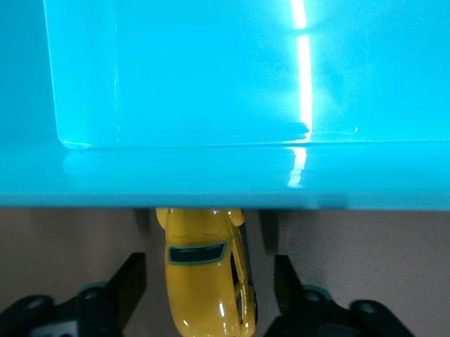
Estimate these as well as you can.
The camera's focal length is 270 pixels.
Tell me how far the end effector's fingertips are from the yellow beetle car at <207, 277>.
2.9 centimetres
